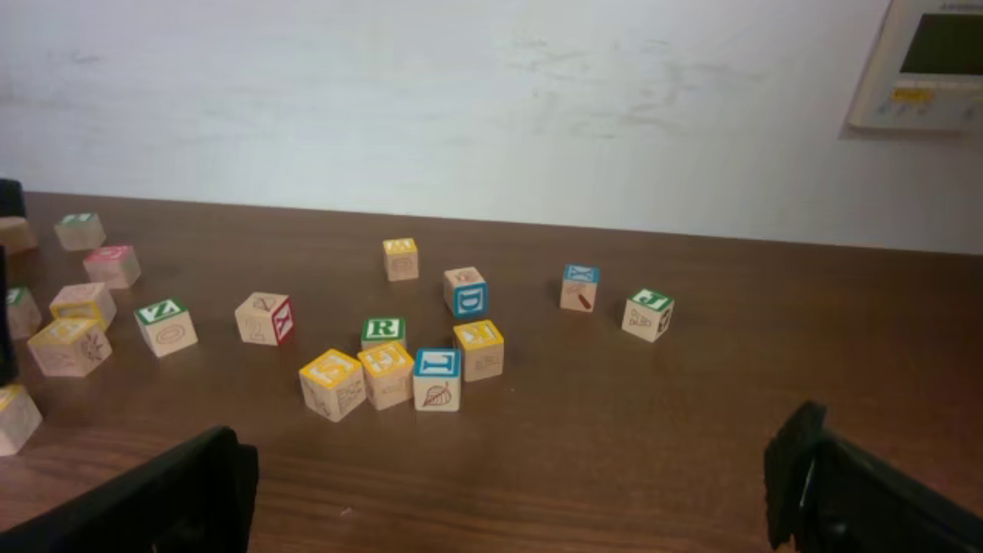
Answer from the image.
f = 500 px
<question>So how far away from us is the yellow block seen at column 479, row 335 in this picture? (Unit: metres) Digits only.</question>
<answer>0.369</answer>
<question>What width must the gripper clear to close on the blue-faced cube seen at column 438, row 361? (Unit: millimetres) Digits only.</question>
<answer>30</answer>
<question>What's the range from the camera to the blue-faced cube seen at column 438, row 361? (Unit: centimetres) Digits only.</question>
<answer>34.0</answer>
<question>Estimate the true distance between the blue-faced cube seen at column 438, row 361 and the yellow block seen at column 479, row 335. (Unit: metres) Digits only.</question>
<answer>0.043</answer>
